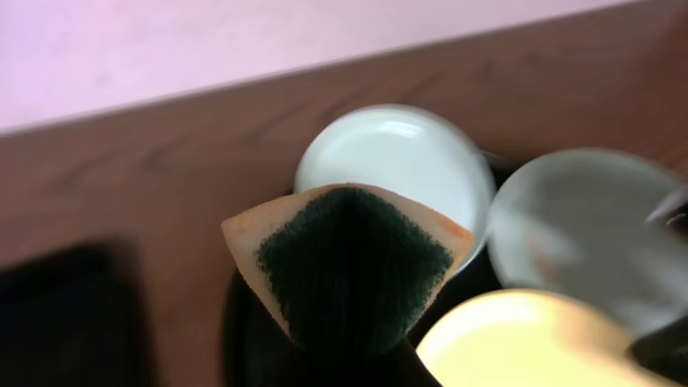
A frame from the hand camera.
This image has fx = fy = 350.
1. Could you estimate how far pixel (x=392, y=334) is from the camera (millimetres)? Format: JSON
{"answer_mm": 66}
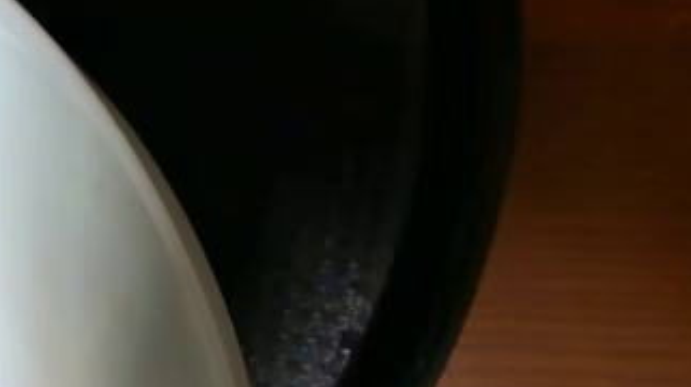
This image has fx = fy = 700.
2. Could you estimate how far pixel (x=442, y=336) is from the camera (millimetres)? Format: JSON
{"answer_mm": 158}
